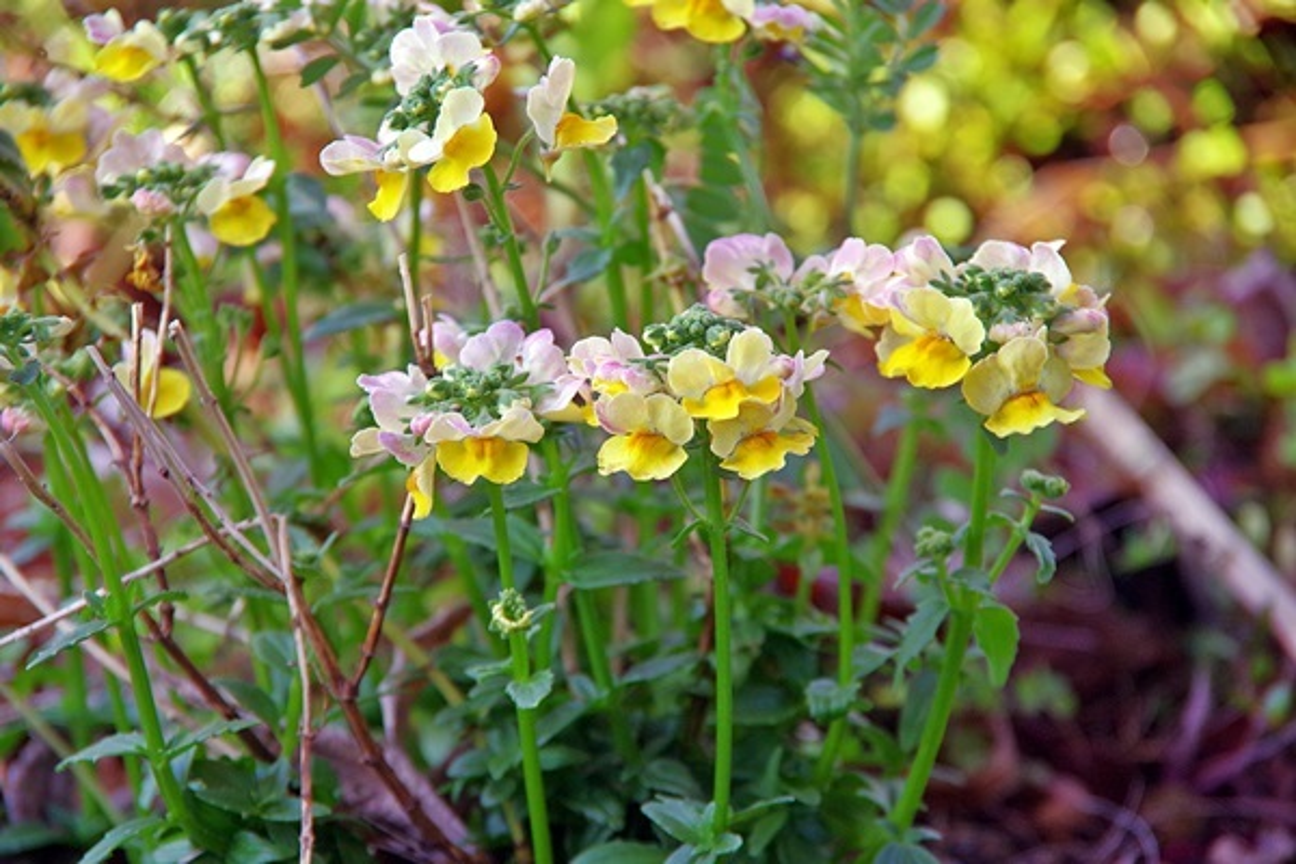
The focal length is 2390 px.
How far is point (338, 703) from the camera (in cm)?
43.4
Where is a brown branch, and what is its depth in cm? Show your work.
Location: (383, 599)
Opposite edges: (353, 698), (413, 500)
Size in the image = sqrt((413 - 353)^2 + (698 - 500)^2) = 207 px
True size ≈ 3.6 cm
Distance = focal length * true size / size in the image = 2390 * 3.6 / 207 = 41.6 cm
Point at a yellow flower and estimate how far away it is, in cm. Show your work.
Location: (1020, 387)
Opposite edges: (964, 389), (1070, 385)
Size in the image = sqrt((1070 - 964)^2 + (389 - 385)^2) = 106 px
True size ≈ 1.7 cm
Distance = focal length * true size / size in the image = 2390 * 1.7 / 106 = 38.3 cm
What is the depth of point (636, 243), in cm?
46.5
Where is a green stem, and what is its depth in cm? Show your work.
Location: (122, 608)
Opposite edges: (44, 379), (199, 845)
Size in the image = sqrt((199 - 44)^2 + (845 - 379)^2) = 491 px
True size ≈ 8.5 cm
Distance = focal length * true size / size in the image = 2390 * 8.5 / 491 = 41.4 cm
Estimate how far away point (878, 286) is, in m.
0.405
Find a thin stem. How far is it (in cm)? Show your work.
Location: (288, 273)
Opposite edges: (253, 48), (318, 484)
Size in the image = sqrt((318 - 253)^2 + (484 - 48)^2) = 441 px
True size ≈ 9.0 cm
Distance = focal length * true size / size in the image = 2390 * 9.0 / 441 = 48.8 cm
